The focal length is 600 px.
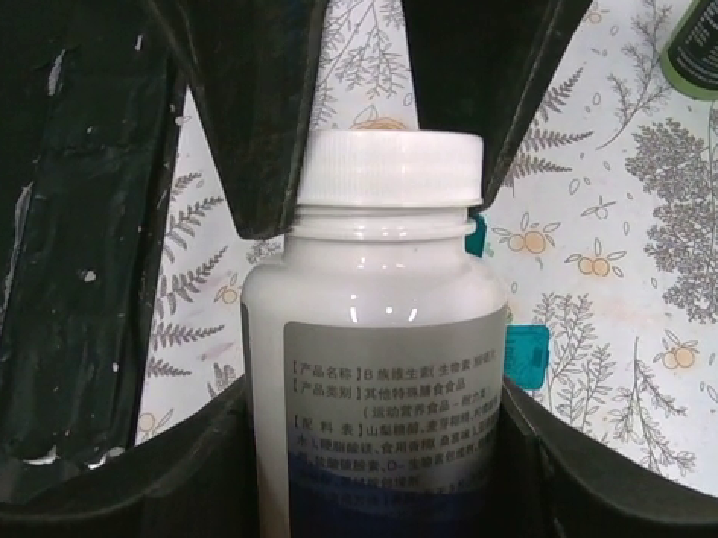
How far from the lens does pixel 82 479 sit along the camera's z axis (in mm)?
82

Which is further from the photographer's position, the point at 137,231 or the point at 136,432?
the point at 137,231

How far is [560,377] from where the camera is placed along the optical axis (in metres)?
0.288

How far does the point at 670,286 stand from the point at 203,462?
0.284 metres

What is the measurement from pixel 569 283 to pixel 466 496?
0.225 meters

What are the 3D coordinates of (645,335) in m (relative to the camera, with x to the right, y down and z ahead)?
(0.145, 0.033, 0.294)

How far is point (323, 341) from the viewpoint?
9.4 centimetres

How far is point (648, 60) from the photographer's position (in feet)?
1.158

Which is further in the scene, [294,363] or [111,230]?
[111,230]

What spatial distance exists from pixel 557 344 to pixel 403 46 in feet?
0.642

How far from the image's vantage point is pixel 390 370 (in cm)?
9.3

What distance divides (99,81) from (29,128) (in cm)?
4.8

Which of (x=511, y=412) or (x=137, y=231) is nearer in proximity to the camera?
(x=511, y=412)

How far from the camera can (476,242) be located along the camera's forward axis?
288mm

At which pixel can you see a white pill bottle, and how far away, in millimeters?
(379, 467), 96 millimeters

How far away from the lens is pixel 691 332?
0.964 ft

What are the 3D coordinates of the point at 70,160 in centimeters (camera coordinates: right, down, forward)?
(-16.0, -6.0, 34.2)

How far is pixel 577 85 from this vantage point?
1.140 feet
